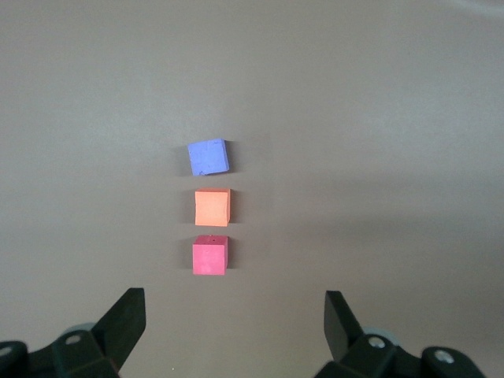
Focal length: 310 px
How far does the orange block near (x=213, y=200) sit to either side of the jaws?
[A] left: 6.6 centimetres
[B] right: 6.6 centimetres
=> [A]
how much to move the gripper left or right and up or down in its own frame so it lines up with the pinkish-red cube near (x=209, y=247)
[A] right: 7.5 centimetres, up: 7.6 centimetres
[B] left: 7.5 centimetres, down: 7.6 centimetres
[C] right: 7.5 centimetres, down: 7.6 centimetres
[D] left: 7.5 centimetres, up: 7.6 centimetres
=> [B]
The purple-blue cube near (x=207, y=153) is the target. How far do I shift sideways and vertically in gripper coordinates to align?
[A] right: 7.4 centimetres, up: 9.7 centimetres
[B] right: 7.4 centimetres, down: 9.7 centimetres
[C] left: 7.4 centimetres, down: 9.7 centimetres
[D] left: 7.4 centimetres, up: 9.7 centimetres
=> [D]
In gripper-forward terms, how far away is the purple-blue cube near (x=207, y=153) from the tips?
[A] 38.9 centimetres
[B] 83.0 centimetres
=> [A]
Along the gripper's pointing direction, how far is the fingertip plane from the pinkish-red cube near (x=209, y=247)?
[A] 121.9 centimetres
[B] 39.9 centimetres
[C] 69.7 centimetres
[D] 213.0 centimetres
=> [B]
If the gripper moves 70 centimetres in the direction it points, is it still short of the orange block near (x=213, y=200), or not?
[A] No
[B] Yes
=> [A]
